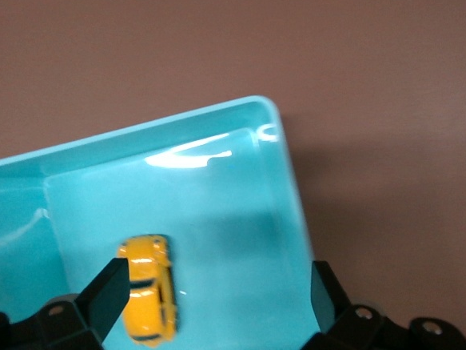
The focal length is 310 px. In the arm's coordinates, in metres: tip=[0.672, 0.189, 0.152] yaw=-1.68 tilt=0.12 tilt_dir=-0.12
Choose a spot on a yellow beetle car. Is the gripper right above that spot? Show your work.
Yellow beetle car: pixel (150, 310)
Spot straight below the gripper: (230, 227)
Offset right in the picture ~ -0.071 m
Offset up in the picture ~ -0.066 m
Picture right, in the arm's axes = (cos(yaw), sin(yaw)) = (cos(-1.68), sin(-1.68)) = (-0.109, -0.994)
Picture up, in the arm's axes = (-sin(yaw), cos(yaw)) = (0.994, -0.109)
Move = offset right * picture right + offset up * picture up = -0.071 * (-0.109, -0.994) + (-0.066) * (0.994, -0.109) = (-0.058, 0.078) m
Goal = tip + move = (0.672, 0.189) + (-0.058, 0.078) = (0.614, 0.267) m
Length of the move = sqrt((-0.058)**2 + 0.078**2) = 0.097 m
Lined up (within 0.02 m)? 0.097 >= 0.02, so no
